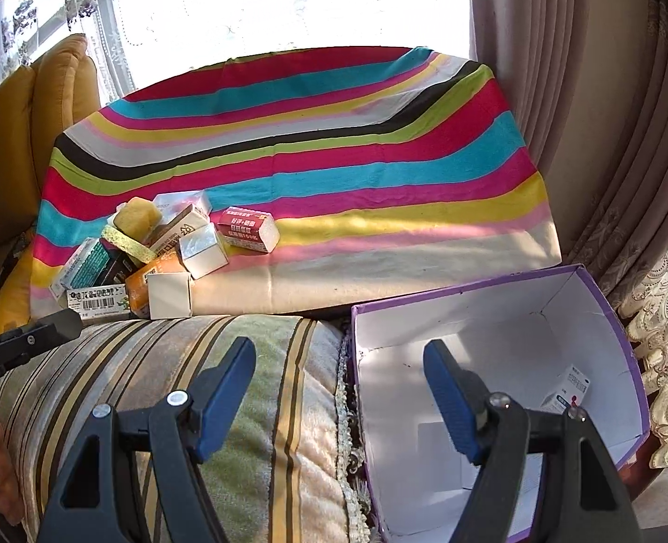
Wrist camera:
From this vantage point, how far off is the spot at pixel (202, 155)?
about 47.8cm
whether the colourful striped cloth @ (313, 160) is farther from the viewer than the spot at pixel (441, 226)
Yes or no?
yes
What depth would a depth sensor at the camera report for the purple bin @ (500, 347)?
about 32.2cm
From the camera, how far is the spot at pixel (465, 278)?
about 27.0cm
